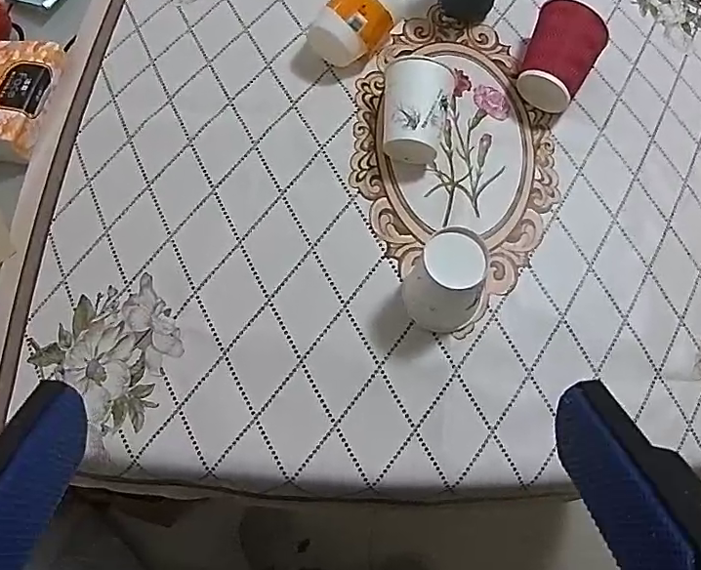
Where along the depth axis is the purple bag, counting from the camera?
no purple bag in view
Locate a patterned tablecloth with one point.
215,233
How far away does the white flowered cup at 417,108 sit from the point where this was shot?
~0.547m
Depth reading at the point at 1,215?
~0.557m
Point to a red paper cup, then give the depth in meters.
559,51, 0.570m
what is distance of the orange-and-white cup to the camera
~0.574m
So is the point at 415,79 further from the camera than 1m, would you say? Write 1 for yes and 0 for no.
0
